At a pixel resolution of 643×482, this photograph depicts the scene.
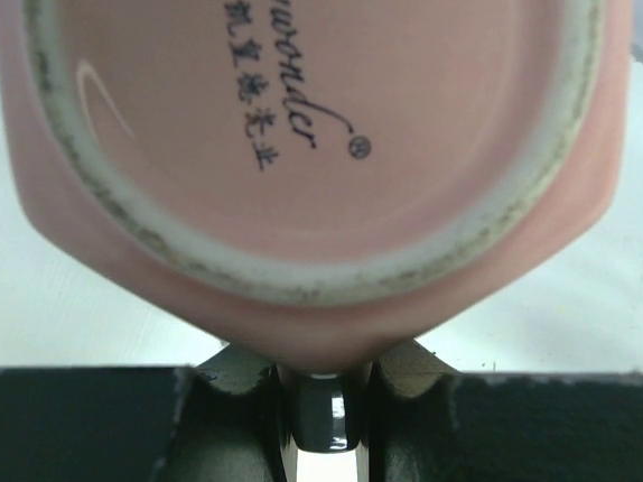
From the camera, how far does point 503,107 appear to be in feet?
0.206

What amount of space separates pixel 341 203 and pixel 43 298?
1.331 feet

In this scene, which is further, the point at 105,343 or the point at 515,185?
the point at 105,343

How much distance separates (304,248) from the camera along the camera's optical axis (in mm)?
62

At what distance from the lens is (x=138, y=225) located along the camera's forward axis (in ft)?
0.200

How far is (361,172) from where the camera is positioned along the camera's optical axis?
0.063 metres

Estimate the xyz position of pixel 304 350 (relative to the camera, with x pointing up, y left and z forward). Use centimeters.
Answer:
(-1.7, 0.3, 6.9)

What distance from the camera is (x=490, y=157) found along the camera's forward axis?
63 millimetres

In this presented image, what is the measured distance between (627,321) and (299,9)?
683 mm

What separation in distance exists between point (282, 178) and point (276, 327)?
0.022 m

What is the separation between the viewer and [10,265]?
1.233 ft

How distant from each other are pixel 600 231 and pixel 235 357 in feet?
2.037

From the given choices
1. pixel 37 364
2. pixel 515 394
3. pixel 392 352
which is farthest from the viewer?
pixel 37 364

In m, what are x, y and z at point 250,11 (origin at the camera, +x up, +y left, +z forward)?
(0.032, 0.010, 0.061)

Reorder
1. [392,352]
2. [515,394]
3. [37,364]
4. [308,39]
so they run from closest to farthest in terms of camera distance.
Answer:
[515,394] → [308,39] → [392,352] → [37,364]

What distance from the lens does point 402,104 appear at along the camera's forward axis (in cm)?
6.2

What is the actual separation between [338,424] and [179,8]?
80 mm

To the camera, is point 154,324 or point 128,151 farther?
point 154,324

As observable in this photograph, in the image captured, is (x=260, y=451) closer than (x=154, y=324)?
Yes

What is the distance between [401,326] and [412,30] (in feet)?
0.146

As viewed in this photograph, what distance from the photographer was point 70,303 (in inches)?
15.29

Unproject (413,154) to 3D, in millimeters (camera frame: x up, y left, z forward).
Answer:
(12, -13, 62)

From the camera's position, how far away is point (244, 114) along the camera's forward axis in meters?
0.062
